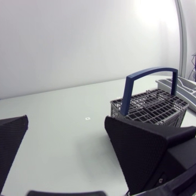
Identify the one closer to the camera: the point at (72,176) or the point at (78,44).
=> point at (72,176)
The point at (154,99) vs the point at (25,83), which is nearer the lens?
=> point at (154,99)
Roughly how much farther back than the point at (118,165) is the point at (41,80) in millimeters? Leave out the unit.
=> 422
